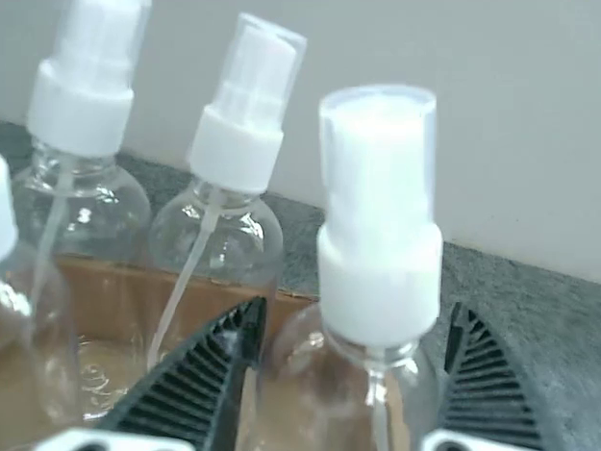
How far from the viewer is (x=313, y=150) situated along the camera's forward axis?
337 millimetres

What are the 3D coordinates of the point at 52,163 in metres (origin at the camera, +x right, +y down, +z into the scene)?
(-0.070, -0.017, 0.124)

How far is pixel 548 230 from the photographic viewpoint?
1.096ft

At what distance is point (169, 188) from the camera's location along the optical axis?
335 millimetres

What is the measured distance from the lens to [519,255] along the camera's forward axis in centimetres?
34.7

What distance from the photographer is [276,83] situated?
108 mm

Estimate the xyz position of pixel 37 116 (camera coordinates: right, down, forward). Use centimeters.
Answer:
(-6.9, -2.8, 11.5)

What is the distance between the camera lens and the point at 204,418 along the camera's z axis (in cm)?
8.5

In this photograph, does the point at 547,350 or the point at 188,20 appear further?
the point at 188,20

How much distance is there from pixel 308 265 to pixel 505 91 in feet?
0.586

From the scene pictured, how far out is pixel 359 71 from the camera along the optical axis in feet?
0.995

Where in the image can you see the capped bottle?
[375,236]

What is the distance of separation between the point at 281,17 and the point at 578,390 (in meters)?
0.292

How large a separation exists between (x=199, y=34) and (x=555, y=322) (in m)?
0.311

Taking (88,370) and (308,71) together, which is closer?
(88,370)

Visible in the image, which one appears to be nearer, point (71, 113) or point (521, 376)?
point (521, 376)

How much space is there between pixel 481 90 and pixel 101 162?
0.259 metres

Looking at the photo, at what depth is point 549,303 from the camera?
0.976ft
